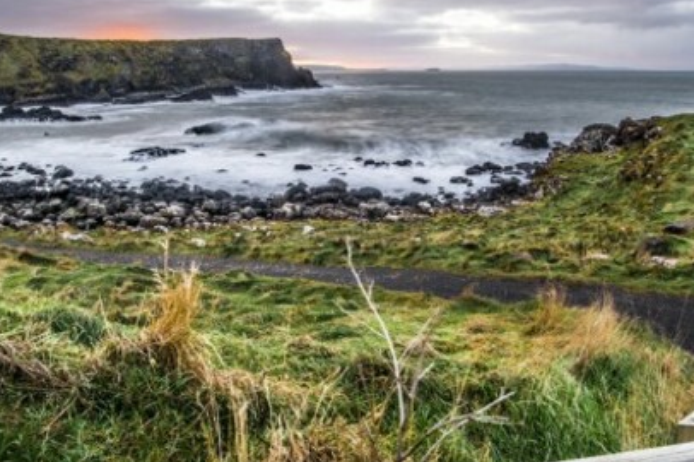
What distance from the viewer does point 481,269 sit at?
1289cm

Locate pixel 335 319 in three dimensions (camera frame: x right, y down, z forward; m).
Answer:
(-0.15, 1.13, 7.74)

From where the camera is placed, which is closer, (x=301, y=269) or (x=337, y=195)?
(x=301, y=269)

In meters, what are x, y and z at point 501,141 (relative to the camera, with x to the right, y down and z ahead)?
(11.24, -6.60, 43.18)

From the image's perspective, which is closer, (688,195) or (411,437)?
(411,437)

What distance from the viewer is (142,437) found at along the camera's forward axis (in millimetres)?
3403

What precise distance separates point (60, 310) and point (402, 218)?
17.4 m

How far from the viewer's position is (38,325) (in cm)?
446

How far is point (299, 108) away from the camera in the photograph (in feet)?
242

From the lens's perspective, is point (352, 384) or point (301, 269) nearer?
point (352, 384)

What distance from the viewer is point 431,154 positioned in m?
37.7

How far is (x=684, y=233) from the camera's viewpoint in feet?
45.9

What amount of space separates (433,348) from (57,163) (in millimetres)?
34144

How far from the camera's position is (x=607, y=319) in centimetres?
618

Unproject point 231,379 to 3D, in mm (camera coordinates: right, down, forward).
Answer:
(-742, 939, 3818)

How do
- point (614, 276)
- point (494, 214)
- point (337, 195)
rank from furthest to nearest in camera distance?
point (337, 195) > point (494, 214) > point (614, 276)

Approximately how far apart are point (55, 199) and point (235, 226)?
914 centimetres

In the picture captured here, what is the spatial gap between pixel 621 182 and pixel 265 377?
68.7 feet

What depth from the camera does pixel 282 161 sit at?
34916 millimetres

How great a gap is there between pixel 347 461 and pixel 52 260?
1116cm

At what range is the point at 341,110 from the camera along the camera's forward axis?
70437 mm

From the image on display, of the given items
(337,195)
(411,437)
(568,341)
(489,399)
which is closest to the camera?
(411,437)

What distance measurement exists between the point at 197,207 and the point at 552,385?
20.1 meters
